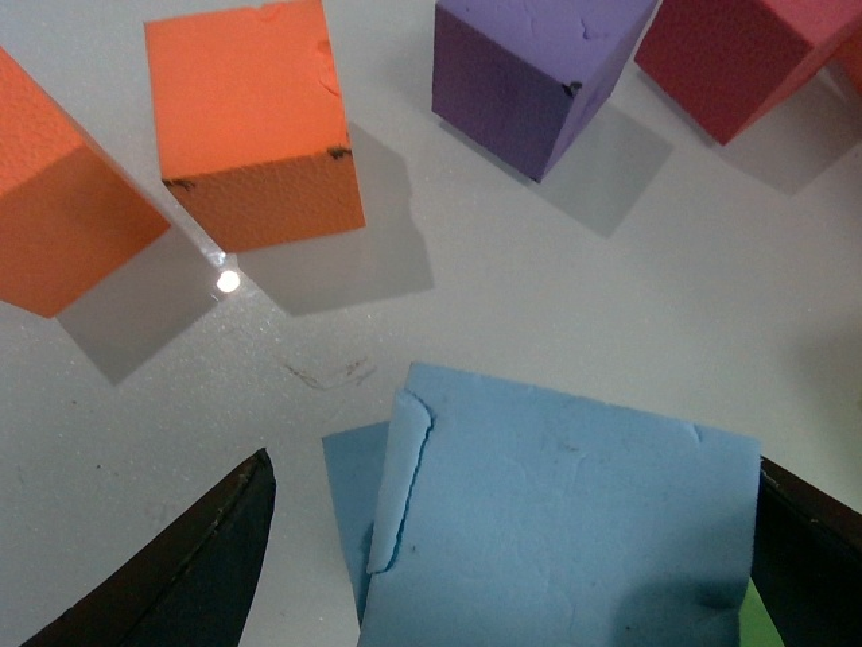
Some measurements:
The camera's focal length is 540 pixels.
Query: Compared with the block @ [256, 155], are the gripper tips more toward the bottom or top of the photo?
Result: Bottom.
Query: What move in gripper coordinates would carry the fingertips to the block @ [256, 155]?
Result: Left 0.062 m, up 0.034 m and forward 0.091 m.
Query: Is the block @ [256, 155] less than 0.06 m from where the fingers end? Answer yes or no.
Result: No.
